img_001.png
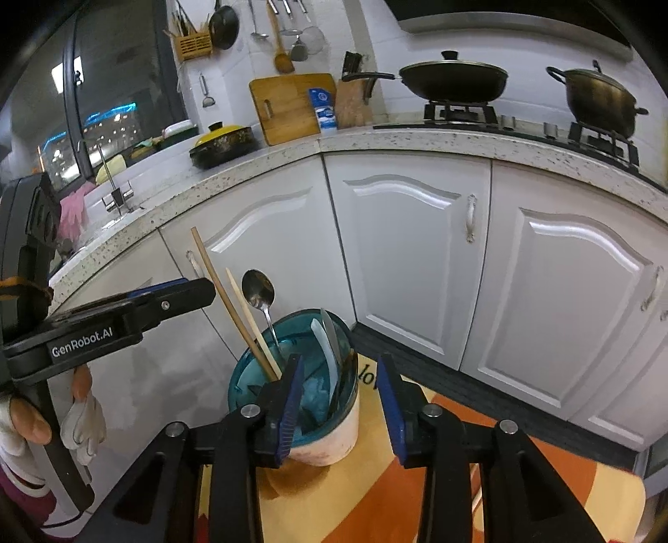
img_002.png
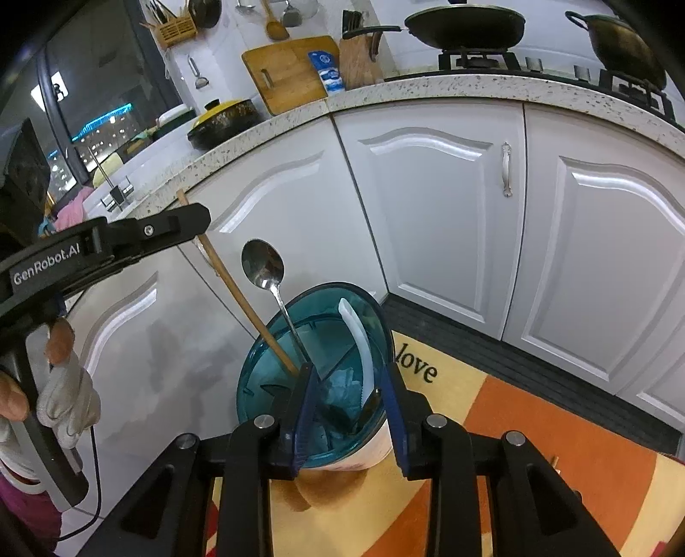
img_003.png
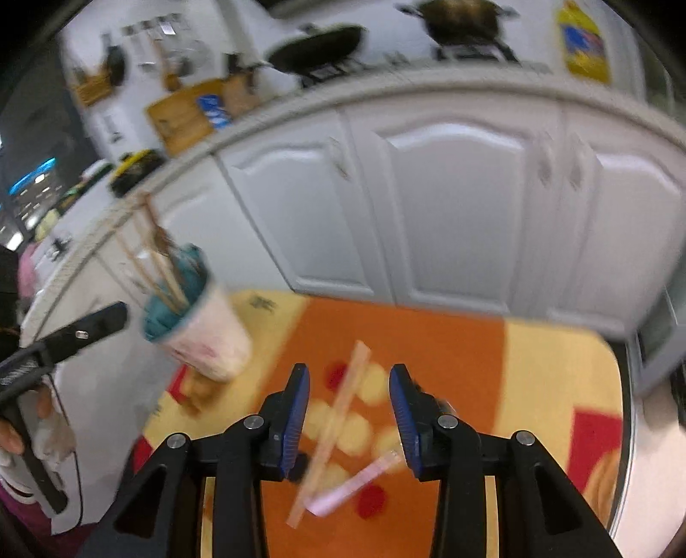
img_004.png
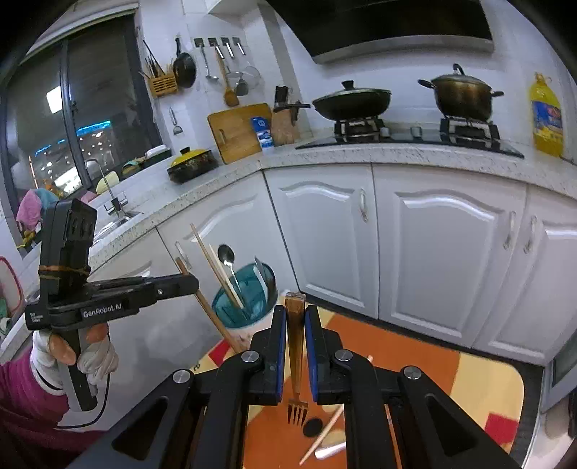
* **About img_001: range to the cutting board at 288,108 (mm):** 755
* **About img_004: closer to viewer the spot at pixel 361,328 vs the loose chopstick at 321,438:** loose chopstick at 321,438
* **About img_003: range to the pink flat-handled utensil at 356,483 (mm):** 199
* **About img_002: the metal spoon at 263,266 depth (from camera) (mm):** 183
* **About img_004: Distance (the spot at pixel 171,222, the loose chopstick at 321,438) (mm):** 673
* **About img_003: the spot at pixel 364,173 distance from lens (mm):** 556
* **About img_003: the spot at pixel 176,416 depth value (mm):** 299
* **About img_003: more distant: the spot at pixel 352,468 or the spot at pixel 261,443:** spot at pixel 352,468
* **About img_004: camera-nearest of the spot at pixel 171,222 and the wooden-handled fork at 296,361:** wooden-handled fork at 296,361
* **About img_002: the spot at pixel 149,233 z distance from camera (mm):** 100
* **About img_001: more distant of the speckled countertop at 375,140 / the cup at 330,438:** speckled countertop
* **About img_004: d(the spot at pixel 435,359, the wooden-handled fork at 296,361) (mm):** 304
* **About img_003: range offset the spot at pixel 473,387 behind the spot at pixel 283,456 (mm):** 155
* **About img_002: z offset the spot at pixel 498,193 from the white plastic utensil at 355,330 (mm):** 243
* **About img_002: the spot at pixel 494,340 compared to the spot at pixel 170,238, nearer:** spot at pixel 170,238
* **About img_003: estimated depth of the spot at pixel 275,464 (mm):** 66
